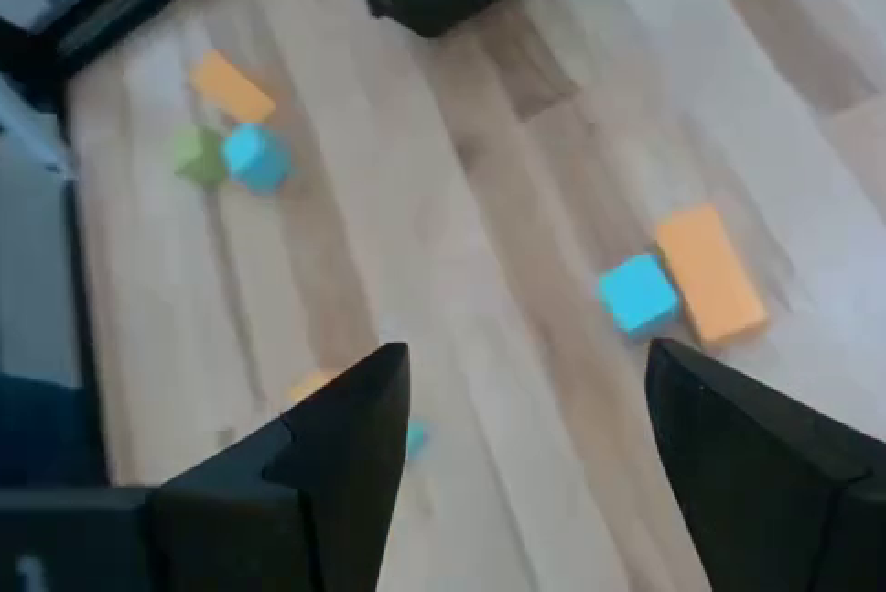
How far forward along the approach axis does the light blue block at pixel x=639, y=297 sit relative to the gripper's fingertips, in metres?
Approx. 0.156 metres.
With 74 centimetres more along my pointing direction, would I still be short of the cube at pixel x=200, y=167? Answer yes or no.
No.
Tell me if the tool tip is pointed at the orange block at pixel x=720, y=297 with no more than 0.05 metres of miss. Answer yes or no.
No.
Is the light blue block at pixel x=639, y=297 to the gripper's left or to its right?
Right.
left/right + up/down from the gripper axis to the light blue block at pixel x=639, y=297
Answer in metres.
0.065 metres to the right, 0.053 metres down.
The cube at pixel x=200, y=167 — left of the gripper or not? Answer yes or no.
Yes.
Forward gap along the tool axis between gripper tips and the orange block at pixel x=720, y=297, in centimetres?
Approx. 14.4 centimetres.
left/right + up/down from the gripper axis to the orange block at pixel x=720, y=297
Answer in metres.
0.097 metres to the right, 0.048 metres down.
